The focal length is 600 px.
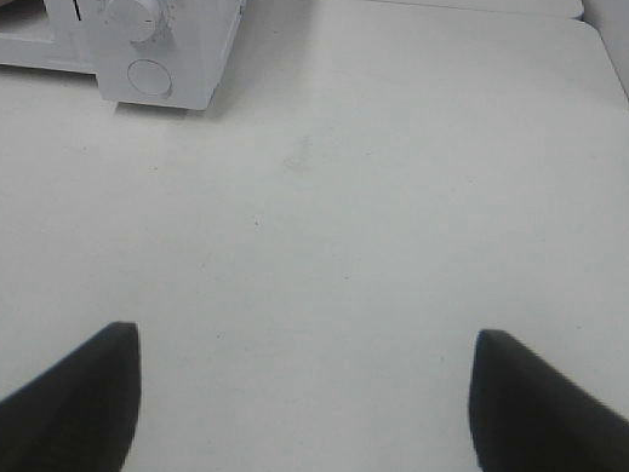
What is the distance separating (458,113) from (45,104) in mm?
371

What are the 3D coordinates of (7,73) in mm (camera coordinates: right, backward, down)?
(-284, -560, -151)

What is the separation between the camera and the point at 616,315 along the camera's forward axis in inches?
16.52

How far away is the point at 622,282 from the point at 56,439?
441 mm

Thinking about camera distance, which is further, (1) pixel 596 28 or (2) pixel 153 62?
(1) pixel 596 28

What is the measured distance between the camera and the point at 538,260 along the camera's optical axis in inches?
17.58

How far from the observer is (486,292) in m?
0.43

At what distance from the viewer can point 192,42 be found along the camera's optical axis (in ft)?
1.55

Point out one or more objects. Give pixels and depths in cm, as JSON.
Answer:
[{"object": "microwave", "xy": [161, 28], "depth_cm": 46.2}]

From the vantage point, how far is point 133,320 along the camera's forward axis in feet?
1.31

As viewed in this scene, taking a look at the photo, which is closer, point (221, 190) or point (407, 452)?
point (407, 452)

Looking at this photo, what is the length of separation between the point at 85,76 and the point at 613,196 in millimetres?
472

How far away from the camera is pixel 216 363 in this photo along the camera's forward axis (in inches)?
15.10

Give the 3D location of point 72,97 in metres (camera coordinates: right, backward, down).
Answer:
(-0.217, -0.541, -0.124)

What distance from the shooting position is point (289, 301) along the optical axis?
0.41 meters

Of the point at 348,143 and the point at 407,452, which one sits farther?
the point at 348,143

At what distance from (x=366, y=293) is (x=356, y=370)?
0.06 metres

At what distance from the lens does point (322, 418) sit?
36.3 cm
